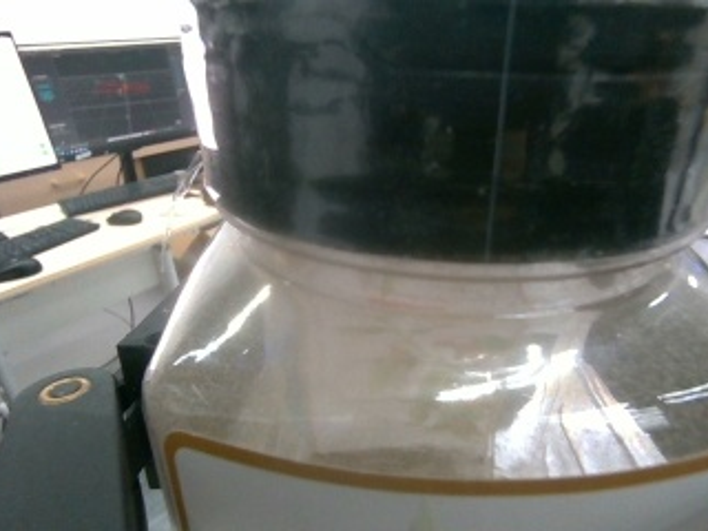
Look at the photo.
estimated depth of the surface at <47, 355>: 191 cm
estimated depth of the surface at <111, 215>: 145 cm
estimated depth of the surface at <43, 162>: 140 cm
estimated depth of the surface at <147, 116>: 160 cm
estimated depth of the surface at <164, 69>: 160 cm
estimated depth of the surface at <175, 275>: 179 cm
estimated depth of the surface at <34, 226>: 140 cm
